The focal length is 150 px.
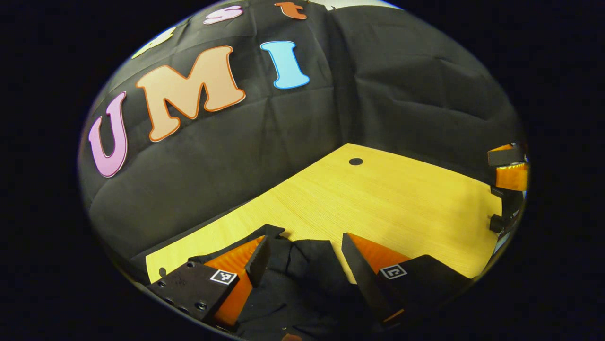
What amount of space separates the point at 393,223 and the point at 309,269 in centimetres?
20.0

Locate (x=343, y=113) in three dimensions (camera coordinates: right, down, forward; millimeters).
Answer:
(200, -319, 650)

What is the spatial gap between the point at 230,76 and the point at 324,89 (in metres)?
0.397

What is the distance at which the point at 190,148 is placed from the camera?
1.154 ft

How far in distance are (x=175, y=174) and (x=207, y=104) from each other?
0.262 m

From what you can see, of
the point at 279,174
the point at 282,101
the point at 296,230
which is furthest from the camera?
the point at 279,174

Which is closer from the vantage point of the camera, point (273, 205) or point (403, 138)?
point (273, 205)

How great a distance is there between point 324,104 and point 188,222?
2.530ft

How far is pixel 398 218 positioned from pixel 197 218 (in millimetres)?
615

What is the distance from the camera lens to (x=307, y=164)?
2.092 feet

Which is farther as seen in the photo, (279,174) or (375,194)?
(279,174)

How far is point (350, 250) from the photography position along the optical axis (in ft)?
0.355

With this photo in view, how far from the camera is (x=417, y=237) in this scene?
0.209m

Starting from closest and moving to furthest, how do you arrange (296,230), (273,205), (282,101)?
(296,230) < (273,205) < (282,101)

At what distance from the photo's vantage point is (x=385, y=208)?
303mm

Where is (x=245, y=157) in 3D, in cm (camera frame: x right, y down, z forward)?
(-18.8, -5.5, 46.9)

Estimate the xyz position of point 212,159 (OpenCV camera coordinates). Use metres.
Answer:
(-0.279, -0.043, 0.406)

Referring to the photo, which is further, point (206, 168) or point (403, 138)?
point (403, 138)

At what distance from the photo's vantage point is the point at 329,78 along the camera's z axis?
21.76 inches

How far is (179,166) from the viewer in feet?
1.128

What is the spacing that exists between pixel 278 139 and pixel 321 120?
8.67 inches

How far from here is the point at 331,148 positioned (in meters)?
0.692

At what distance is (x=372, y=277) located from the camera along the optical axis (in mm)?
61
